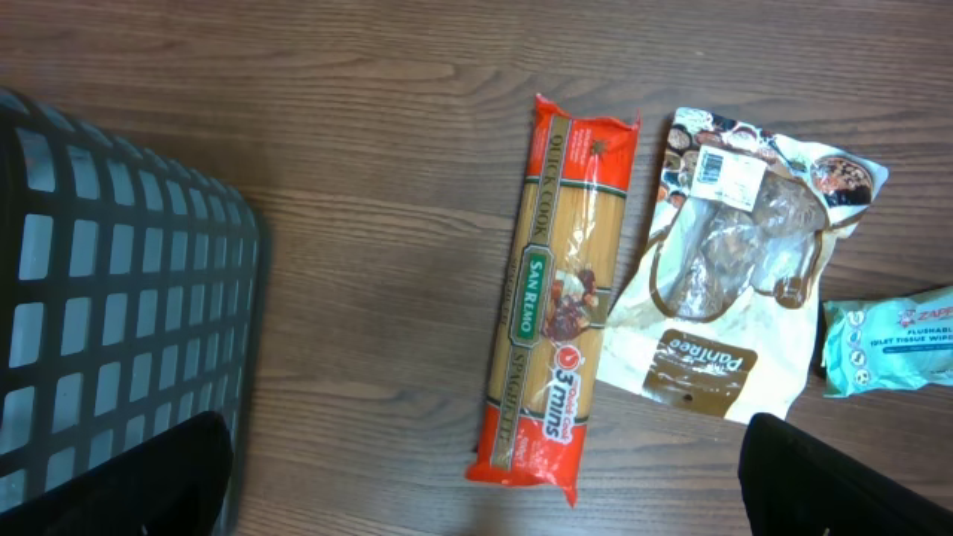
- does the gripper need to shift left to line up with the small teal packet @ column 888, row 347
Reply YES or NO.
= NO
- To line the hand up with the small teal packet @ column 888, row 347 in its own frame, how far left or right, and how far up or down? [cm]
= right by 30.3 / down by 13.5
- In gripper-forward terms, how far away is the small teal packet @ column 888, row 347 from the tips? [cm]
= 22.2
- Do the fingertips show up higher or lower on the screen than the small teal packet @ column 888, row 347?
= lower
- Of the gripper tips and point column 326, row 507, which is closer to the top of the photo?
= the gripper tips
